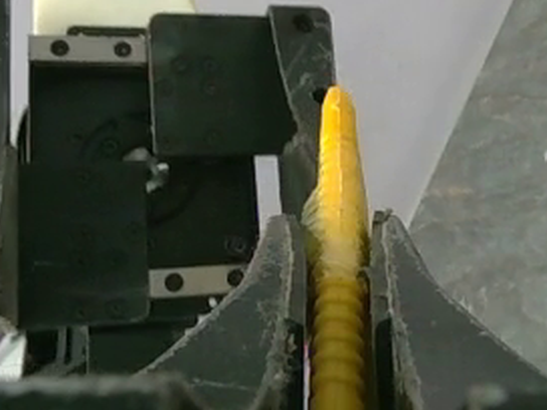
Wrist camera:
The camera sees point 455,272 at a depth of 27.8 inches.
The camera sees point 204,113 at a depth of 10.3 inches.
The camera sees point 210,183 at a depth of 10.5 inches.
